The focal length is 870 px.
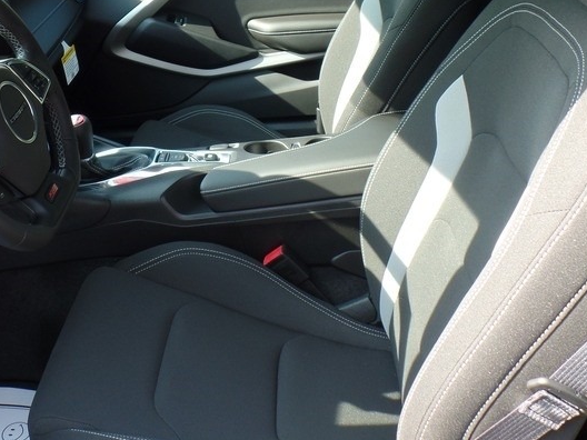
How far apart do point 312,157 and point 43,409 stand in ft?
2.40

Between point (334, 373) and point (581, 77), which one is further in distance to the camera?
point (334, 373)

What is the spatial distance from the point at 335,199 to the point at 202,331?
15.7 inches

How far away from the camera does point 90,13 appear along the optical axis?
270 cm

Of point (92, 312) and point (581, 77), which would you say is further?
point (92, 312)

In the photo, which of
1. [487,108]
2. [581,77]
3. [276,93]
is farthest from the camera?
[276,93]

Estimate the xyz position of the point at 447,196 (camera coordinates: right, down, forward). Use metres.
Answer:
(0.22, -0.04, 1.27)

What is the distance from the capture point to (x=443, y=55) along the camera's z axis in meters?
1.83

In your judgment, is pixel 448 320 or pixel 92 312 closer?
pixel 448 320

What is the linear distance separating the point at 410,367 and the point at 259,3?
1809 millimetres

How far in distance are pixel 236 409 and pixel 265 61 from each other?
1.64 metres

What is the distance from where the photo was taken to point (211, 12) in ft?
9.13

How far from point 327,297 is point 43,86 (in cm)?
70

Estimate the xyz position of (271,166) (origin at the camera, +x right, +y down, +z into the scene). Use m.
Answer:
(-0.04, -0.11, 1.73)

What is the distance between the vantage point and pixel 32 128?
4.46 feet

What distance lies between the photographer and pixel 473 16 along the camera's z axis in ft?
5.97

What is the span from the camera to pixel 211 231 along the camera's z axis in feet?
5.61

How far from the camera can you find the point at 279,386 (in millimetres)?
1369

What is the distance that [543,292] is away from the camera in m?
0.95

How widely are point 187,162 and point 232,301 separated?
17.9 inches

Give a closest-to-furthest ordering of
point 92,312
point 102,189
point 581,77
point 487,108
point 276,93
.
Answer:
point 581,77 → point 487,108 → point 92,312 → point 102,189 → point 276,93

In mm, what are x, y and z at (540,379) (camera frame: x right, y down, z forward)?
(263, 169, 982)

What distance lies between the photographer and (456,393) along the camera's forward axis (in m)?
1.02
